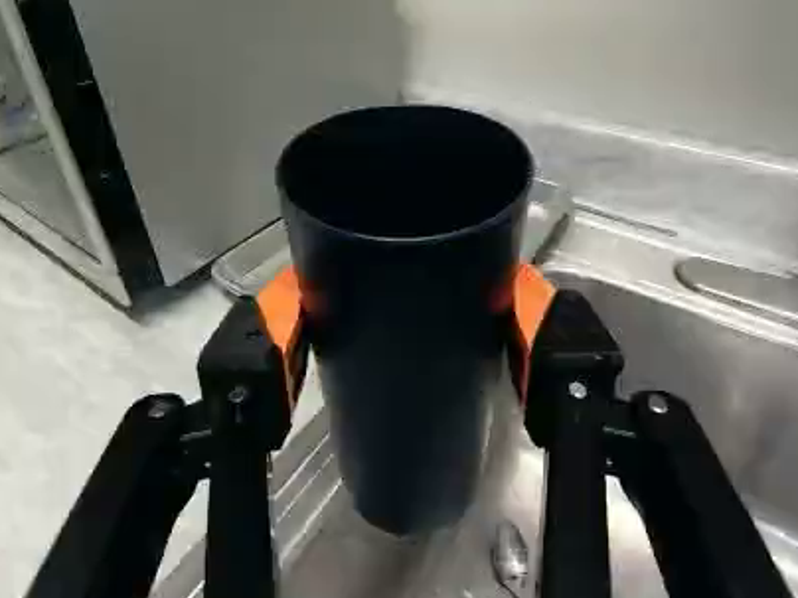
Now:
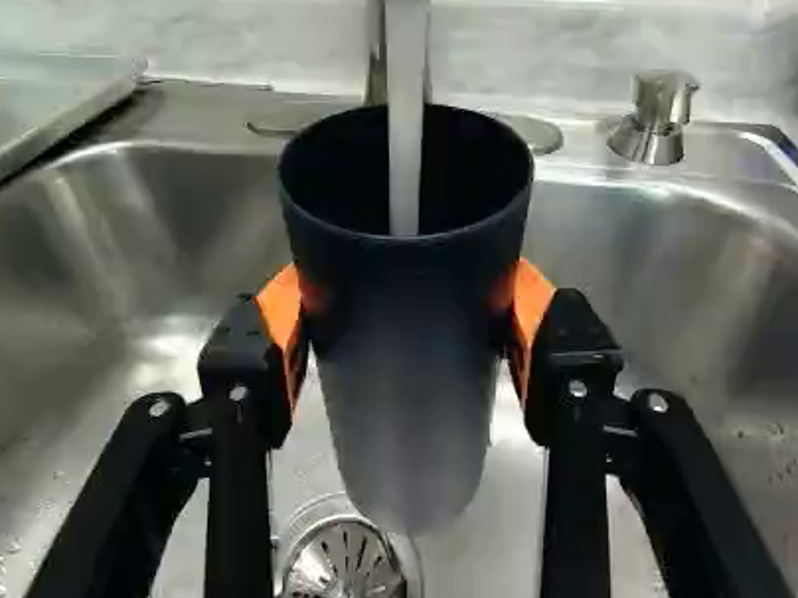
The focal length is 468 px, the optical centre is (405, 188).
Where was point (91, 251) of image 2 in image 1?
hidden
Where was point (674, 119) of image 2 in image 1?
out of view
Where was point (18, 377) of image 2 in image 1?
hidden
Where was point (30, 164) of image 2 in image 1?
hidden
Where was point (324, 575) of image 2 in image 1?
out of view
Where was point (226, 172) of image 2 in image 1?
[660, 319]
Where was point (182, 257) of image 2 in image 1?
hidden
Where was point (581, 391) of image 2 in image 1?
on the gripper
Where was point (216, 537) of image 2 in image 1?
on the gripper
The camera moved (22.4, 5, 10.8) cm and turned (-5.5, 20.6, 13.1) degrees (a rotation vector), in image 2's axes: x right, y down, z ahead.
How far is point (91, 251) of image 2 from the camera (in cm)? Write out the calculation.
In image 1: hidden, so can't triangulate
Estimated depth ≈ 38.0 cm
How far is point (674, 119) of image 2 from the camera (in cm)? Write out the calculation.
In image 1: out of view, so can't triangulate
Estimated depth ≈ 32.8 cm
